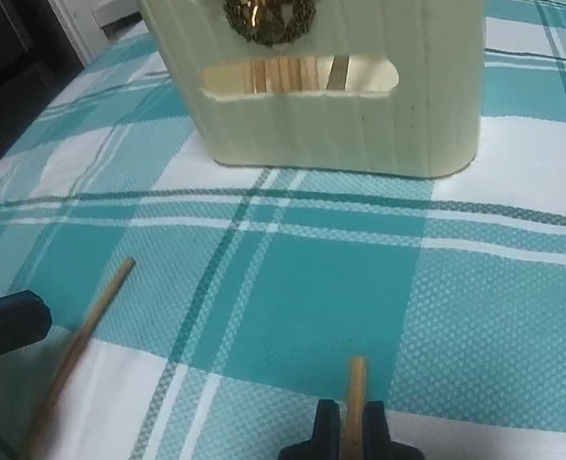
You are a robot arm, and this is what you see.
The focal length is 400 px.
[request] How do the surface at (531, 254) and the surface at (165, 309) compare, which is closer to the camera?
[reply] The surface at (531, 254)
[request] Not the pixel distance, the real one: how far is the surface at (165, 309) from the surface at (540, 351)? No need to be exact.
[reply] About 159mm
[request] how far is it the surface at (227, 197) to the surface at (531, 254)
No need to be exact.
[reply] About 152mm
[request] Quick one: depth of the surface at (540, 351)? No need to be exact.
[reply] About 116mm
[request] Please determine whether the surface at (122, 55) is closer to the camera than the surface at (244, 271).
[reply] No
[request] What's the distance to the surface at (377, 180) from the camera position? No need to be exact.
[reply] About 193mm
